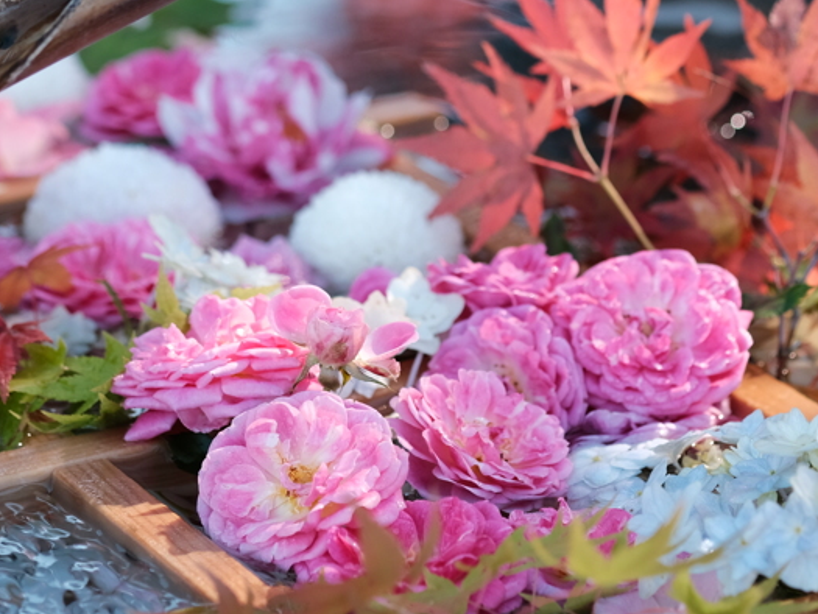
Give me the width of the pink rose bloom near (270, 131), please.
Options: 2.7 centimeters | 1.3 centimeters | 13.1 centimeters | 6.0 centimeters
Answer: 6.0 centimeters
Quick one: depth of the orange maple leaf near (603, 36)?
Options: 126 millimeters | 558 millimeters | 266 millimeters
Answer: 558 millimeters
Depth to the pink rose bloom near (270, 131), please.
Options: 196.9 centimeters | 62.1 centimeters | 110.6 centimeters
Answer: 62.1 centimeters
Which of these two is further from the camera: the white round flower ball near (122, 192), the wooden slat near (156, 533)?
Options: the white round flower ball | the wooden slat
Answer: the white round flower ball
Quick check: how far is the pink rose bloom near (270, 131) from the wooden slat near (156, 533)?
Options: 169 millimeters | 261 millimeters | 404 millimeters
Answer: 169 millimeters
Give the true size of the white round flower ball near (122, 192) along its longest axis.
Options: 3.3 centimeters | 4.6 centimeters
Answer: 4.6 centimeters
